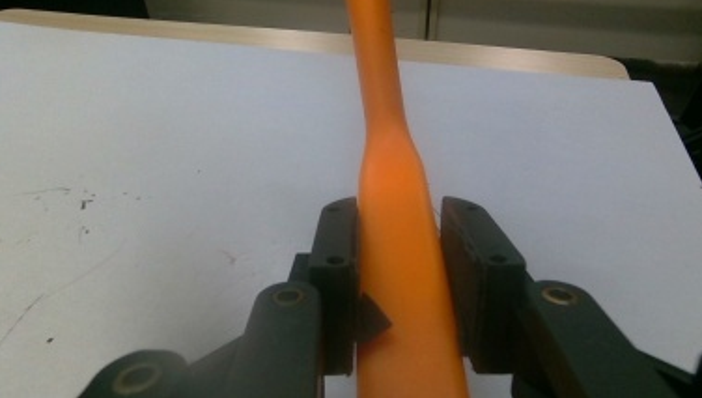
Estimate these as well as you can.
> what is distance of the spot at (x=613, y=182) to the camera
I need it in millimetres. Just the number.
221
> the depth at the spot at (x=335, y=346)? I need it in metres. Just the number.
0.080
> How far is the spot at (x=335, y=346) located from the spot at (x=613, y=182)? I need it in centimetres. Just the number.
20.9
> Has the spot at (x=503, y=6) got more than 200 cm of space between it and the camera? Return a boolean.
False
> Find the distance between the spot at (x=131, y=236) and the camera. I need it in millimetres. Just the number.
210
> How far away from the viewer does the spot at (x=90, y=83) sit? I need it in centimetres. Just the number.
34.6
